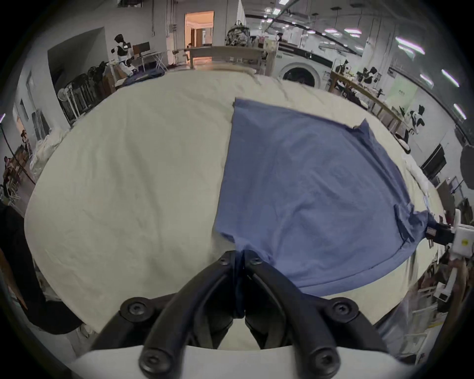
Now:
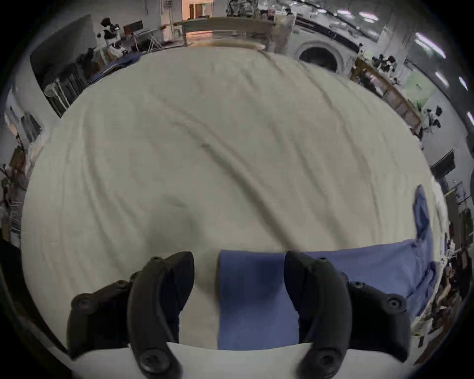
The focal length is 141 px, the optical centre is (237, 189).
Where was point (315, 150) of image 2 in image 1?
[273, 112]
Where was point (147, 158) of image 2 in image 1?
[195, 110]
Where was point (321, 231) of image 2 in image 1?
[275, 133]
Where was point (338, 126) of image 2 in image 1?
[291, 107]
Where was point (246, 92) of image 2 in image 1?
[239, 94]
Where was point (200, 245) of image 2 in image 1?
[221, 129]
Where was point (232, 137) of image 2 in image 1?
[233, 107]
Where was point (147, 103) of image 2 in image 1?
[188, 95]
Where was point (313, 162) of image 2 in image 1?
[271, 115]
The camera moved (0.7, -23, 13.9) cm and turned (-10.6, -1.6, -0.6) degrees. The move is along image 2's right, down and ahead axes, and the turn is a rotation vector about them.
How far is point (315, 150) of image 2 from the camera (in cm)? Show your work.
In image 1: (273, 112)
Lens distortion: too large to triangulate
Estimated depth ≈ 17.2 cm
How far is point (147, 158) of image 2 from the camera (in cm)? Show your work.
In image 1: (195, 110)
Lens distortion: too large to triangulate
Estimated depth ≈ 14.4 cm
